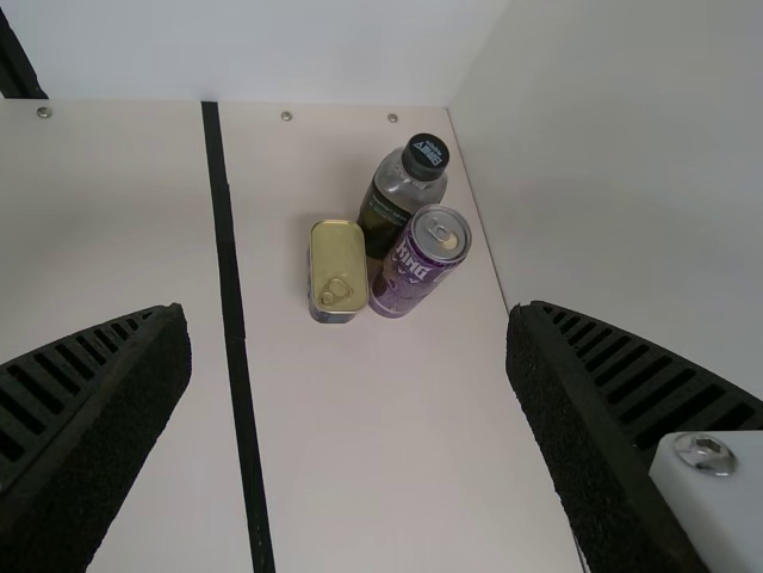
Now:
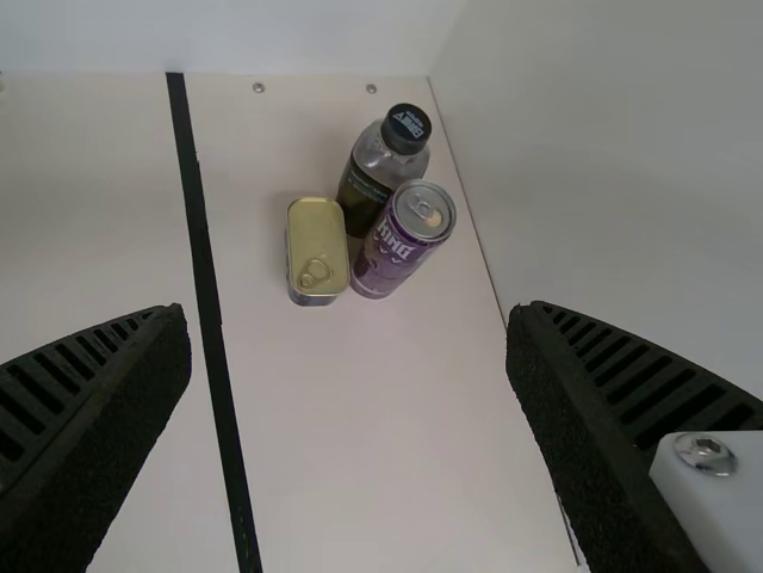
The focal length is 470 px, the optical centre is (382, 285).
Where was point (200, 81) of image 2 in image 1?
[232, 110]
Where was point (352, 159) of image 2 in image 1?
[373, 184]
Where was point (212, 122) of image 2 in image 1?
[243, 148]
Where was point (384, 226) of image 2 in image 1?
[403, 247]
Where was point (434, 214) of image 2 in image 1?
[450, 237]
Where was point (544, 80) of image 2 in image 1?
[557, 113]
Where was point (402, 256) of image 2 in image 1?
[419, 276]
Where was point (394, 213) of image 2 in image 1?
[412, 235]
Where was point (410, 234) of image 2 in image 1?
[427, 256]
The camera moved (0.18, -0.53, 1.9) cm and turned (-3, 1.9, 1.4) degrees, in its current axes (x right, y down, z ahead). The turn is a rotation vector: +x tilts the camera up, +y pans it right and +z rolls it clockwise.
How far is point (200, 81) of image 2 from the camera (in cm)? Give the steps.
In image 1: (232, 110)
Lens distortion: small
Without the rotation = (232, 110) rotated by (3, -1.9, -1.4) degrees = (207, 83)
Parallax in x = 207 − 200 = 7 px, too small to triangulate
Depth ≈ 52.2 cm
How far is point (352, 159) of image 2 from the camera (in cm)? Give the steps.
In image 1: (373, 184)
Lens distortion: small
Without the rotation = (373, 184) rotated by (3, -1.9, -1.4) degrees = (354, 158)
Parallax in x = 354 − 352 = 2 px, too small to triangulate
Depth ≈ 41.1 cm
